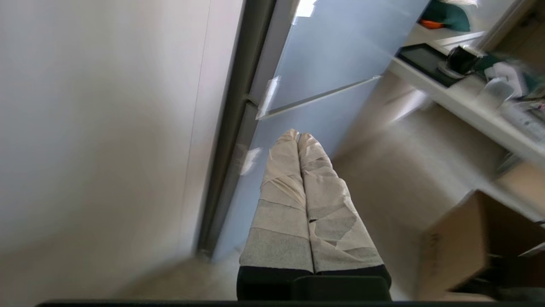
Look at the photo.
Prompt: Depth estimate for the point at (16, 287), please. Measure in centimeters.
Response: 53 cm.

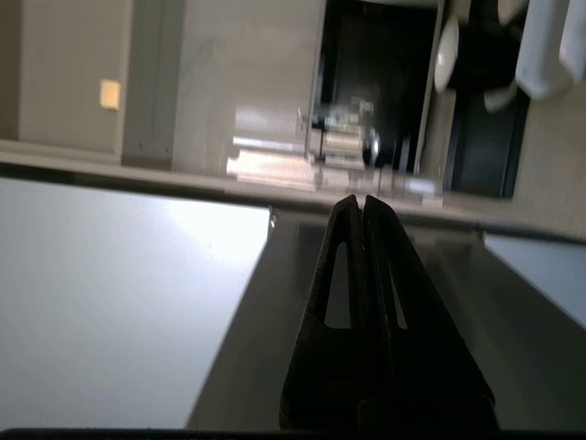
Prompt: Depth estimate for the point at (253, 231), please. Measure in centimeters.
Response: 73 cm.

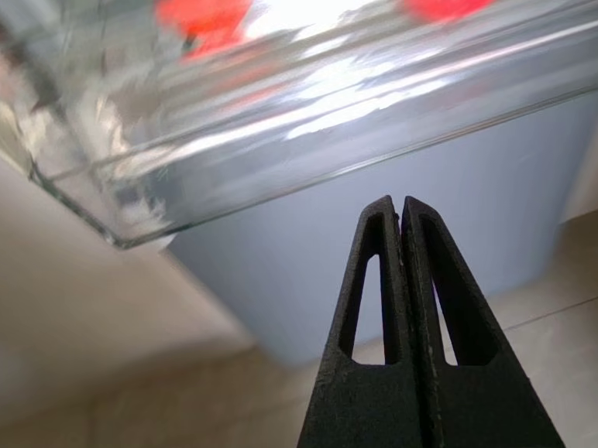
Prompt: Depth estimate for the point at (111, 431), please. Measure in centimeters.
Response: 118 cm.

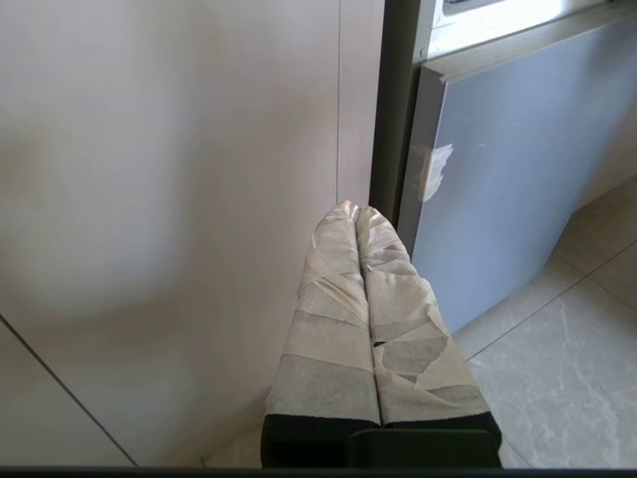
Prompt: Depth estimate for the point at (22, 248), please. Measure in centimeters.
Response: 43 cm.

